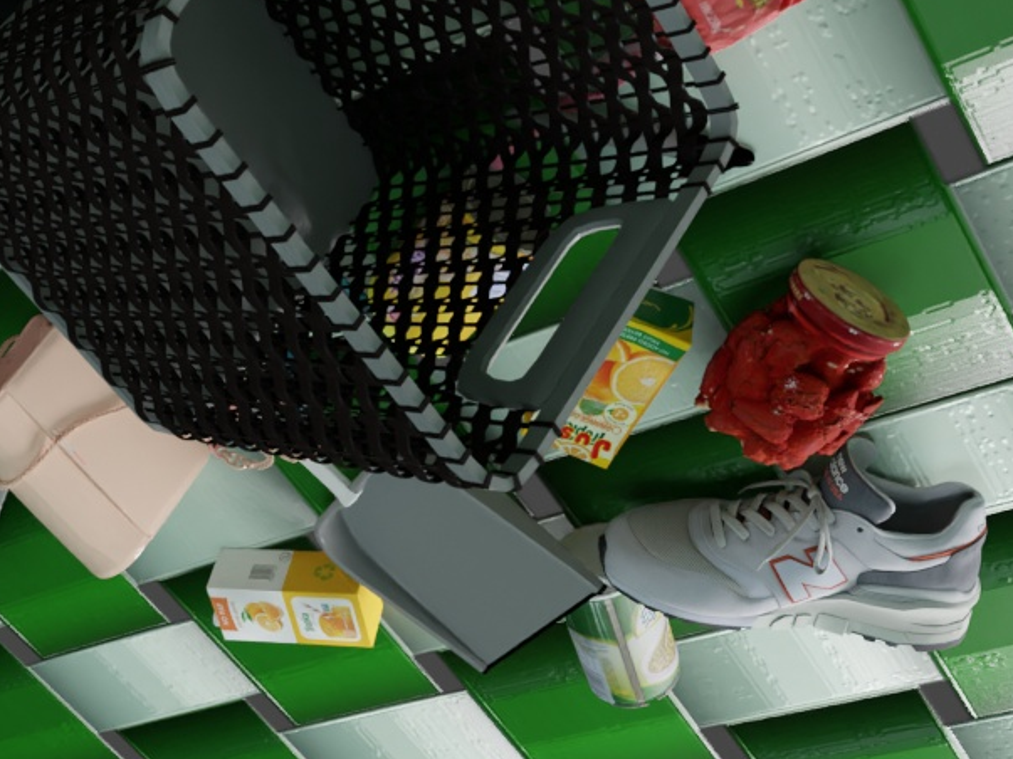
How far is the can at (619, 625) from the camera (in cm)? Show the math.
Edge pixels: (579, 527), (646, 706)
True size ≈ 13.0 cm
Size in pixels = √((646 - 579)² + (706 - 527)²) = 191 px
Focal length ≈ 1540 px
Depth = focal length · true size / size in pixels = 1540 · 13.0 / 191 = 104.8 cm
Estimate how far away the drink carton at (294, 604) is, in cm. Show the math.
Edge pixels: (207, 593), (383, 602)
True size ≈ 13.0 cm
Size in pixels = √((383 - 207)² + (602 - 593)²) = 176 px
Depth = focal length · true size / size in pixels = 1540 · 13.0 / 176 = 113.8 cm
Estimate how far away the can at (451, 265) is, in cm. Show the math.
Edge pixels: (526, 187), (394, 345)
True size ≈ 11.9 cm
Size in pixels = √((526 - 394)² + (345 - 187)²) = 206 px
Depth = focal length · true size / size in pixels = 1540 · 11.9 / 206 = 89.0 cm
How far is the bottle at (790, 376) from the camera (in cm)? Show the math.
Edge pixels: (889, 297), (743, 453)
True size ≈ 12.0 cm
Size in pixels = √((889 - 743)² + (453 - 297)²) = 214 px
Depth = focal length · true size / size in pixels = 1540 · 12.0 / 214 = 86.4 cm
